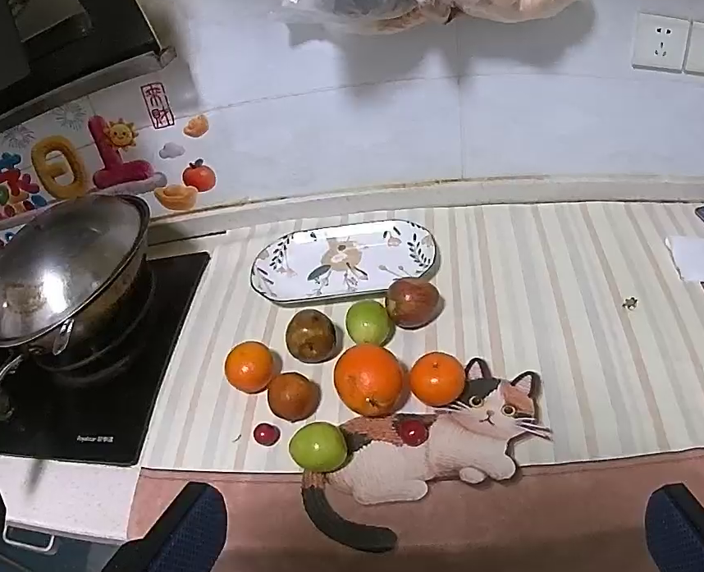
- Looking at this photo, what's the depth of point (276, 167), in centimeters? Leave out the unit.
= 83.8
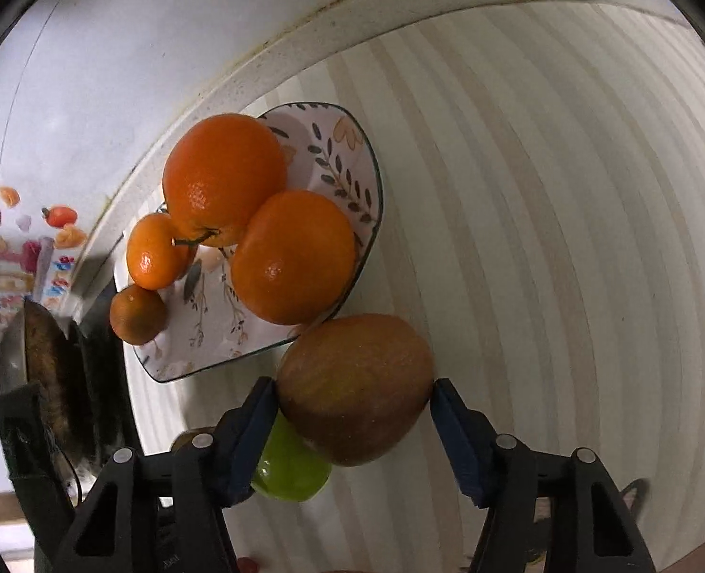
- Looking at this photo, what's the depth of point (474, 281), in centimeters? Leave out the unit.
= 13.6
